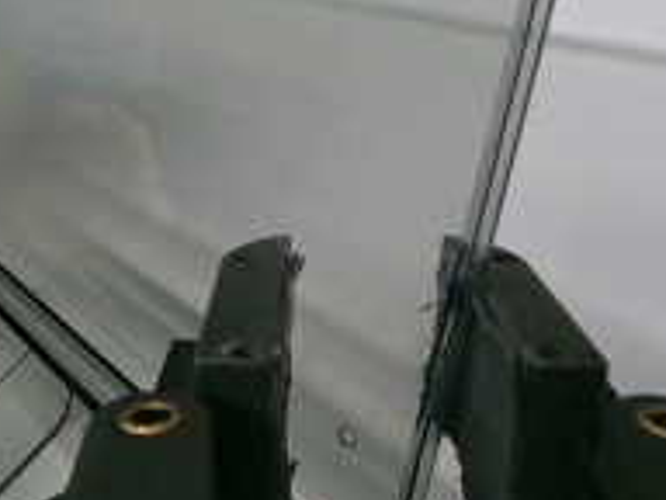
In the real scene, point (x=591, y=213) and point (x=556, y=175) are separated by 0.016 m, point to point.
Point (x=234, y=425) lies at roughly 0.073 m from the camera.
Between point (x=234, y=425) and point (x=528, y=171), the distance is 0.144 m.
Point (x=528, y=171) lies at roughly 0.198 m from the camera.
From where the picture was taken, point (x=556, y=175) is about 0.194 m away.
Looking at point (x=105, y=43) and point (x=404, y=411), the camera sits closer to point (x=404, y=411).
